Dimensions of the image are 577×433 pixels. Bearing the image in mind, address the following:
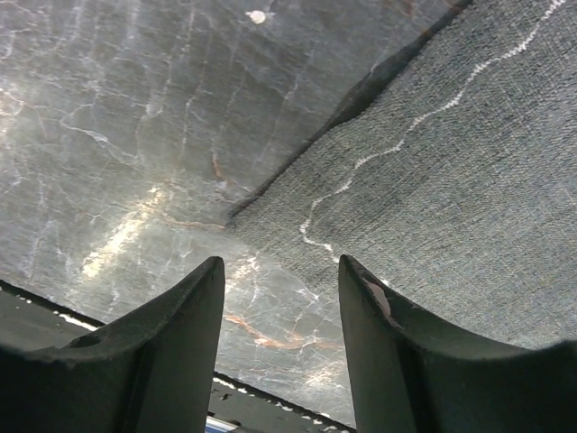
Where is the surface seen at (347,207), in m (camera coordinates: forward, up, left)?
(0.151, 0.003, -0.023)

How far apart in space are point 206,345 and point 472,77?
4.46 inches

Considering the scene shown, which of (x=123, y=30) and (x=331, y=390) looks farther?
(x=331, y=390)

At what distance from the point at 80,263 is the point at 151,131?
77 mm

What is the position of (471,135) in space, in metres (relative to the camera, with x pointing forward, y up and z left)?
(0.132, 0.027, -0.062)

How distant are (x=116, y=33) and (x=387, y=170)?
0.313ft

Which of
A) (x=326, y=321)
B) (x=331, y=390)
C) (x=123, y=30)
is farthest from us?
(x=331, y=390)

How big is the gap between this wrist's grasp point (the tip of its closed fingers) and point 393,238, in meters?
0.05

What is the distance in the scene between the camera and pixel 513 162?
0.14 meters

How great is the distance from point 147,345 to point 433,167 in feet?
0.37

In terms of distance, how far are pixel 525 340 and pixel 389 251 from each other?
119mm

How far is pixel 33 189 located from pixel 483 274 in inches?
7.52

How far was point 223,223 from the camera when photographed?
6.05 inches

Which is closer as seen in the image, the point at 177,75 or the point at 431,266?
the point at 177,75

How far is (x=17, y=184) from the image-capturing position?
138 millimetres

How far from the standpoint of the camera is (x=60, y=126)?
12.4 cm

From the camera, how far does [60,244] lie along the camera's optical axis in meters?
0.16

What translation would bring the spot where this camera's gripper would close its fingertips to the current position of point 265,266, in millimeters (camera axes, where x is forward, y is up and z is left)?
(22, -3, 6)

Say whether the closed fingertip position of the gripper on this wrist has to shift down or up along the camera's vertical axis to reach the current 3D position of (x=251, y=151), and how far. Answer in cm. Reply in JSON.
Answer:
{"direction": "up", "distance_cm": 4.1}

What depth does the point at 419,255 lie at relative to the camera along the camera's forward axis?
171mm

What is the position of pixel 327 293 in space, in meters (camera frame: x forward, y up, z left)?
(0.186, -0.037, -0.019)

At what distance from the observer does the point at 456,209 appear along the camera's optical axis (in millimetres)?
154

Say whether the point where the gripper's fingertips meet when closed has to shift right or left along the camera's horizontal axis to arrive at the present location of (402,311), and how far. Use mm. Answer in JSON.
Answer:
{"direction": "right", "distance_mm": 30}

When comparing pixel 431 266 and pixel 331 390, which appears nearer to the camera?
pixel 431 266

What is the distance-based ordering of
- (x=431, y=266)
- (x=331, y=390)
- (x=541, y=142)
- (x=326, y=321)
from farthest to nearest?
(x=331, y=390), (x=326, y=321), (x=431, y=266), (x=541, y=142)

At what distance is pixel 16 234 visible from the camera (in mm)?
153

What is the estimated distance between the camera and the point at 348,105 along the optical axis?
12.3 centimetres
